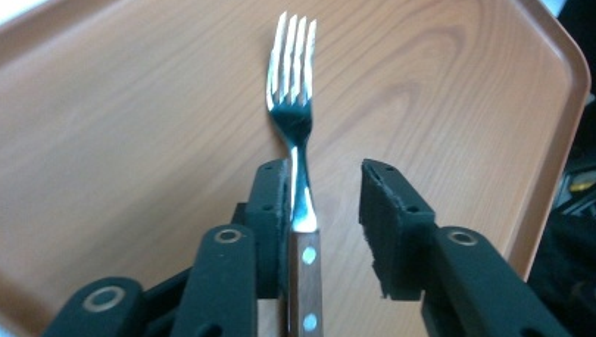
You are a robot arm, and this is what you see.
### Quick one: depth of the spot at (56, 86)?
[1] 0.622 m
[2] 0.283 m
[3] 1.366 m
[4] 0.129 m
[4]

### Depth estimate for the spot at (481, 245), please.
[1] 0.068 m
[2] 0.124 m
[1]

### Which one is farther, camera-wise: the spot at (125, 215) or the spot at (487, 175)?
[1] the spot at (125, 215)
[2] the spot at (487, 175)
[2]

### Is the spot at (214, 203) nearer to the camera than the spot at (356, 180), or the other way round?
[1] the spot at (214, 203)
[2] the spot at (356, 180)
[1]

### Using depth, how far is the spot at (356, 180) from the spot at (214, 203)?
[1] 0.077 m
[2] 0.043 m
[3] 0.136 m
[1]

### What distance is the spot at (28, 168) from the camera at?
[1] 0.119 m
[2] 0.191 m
[1]

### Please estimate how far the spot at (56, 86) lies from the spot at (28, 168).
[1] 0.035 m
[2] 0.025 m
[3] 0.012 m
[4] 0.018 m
[1]

